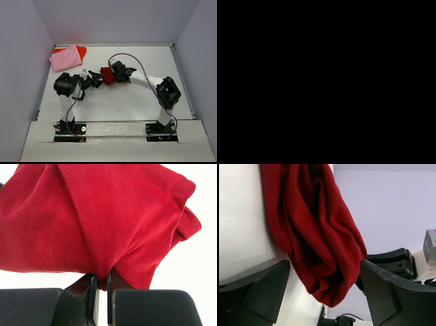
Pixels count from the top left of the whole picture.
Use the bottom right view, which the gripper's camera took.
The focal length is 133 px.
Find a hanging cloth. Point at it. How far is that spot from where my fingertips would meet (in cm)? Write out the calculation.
Where the fingertips would meet: pixel (323, 261), depth ≈ 14.9 cm
Hanging cloth: pixel (317, 251), depth ≈ 14.6 cm
Forward = object depth − fingertip depth = 14.6 − 14.9 = -0.3 cm
Right of the fingertips ≈ -0.6 cm
Down from the fingertips ≈ -1.1 cm
Total distance = √(forward² + right² + down²) = √((-0.3)² + (-0.6)² + (-1.1)²) = 1.3 cm
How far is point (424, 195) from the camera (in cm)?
72.4
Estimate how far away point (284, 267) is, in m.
0.141
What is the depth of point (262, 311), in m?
0.094
